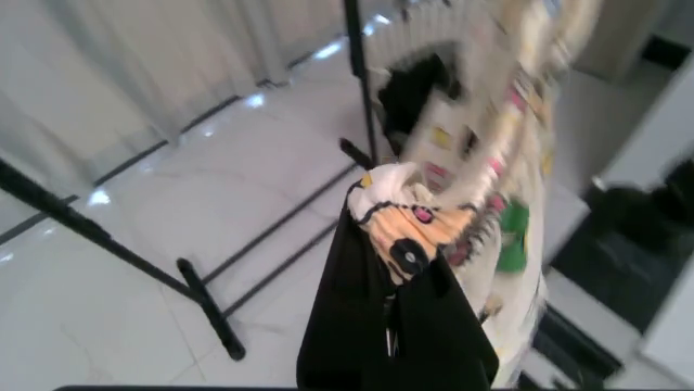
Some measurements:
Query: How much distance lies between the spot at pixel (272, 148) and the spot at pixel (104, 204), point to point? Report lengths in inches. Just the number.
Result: 28
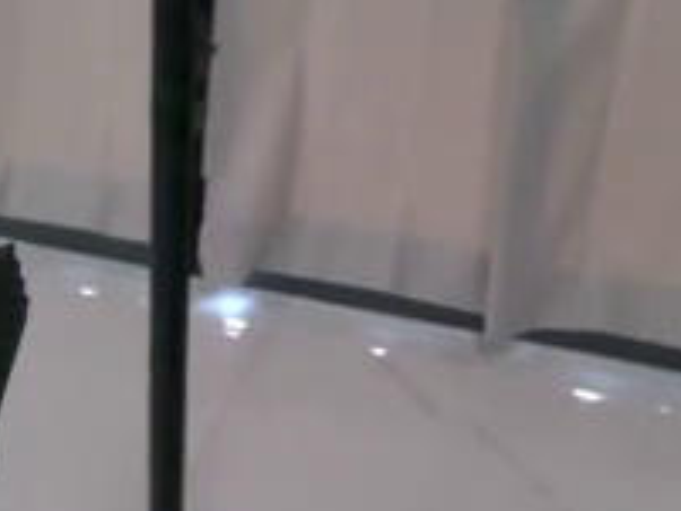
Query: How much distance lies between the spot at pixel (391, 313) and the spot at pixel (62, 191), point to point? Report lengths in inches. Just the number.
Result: 20
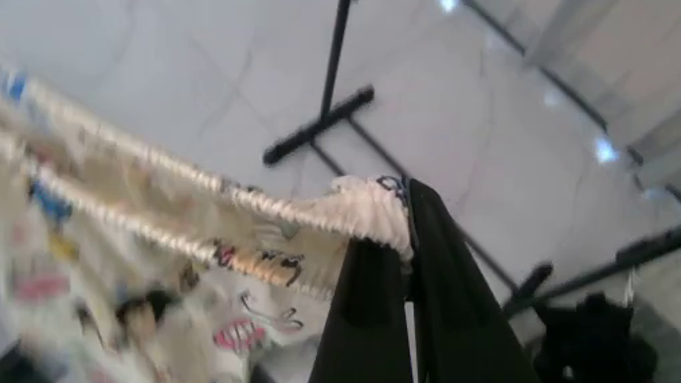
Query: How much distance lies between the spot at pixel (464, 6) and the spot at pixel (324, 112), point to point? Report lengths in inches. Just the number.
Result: 31
